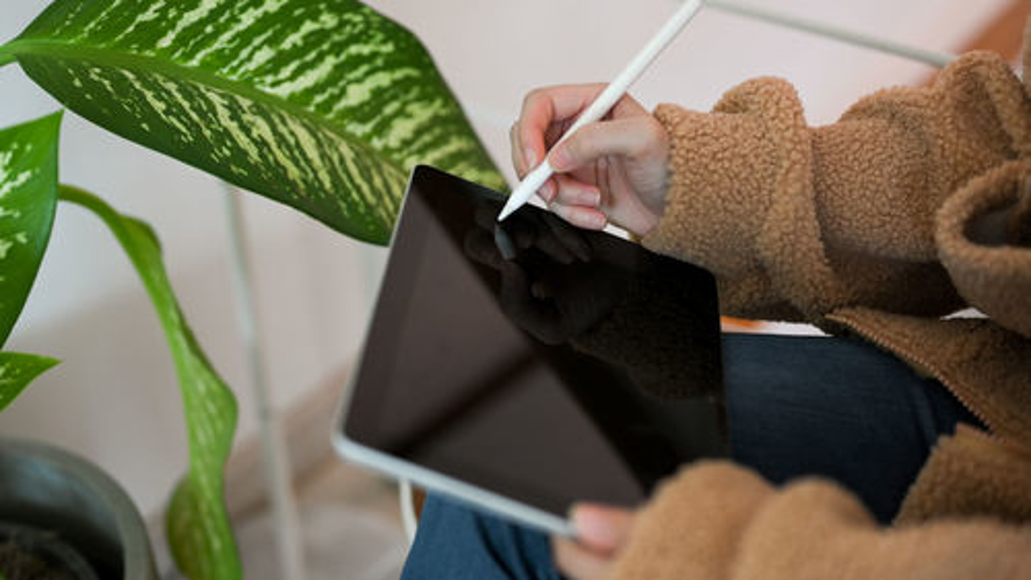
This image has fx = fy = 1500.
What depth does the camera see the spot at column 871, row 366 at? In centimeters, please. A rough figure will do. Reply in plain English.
From the viewpoint of this photo, the spot at column 871, row 366 is 85 cm away.

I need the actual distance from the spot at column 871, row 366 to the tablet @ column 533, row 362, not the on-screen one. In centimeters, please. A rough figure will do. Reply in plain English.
Straight-line distance, the spot at column 871, row 366 to the tablet @ column 533, row 362: 23 cm.

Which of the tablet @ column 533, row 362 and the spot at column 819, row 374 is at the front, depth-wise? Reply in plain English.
Between the tablet @ column 533, row 362 and the spot at column 819, row 374, the one closer to the camera is the tablet @ column 533, row 362.

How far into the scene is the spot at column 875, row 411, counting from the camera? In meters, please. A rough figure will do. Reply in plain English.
From the viewpoint of this photo, the spot at column 875, row 411 is 0.82 m away.

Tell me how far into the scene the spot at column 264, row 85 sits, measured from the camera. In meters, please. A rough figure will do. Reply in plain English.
Looking through the camera, the spot at column 264, row 85 is about 0.78 m away.

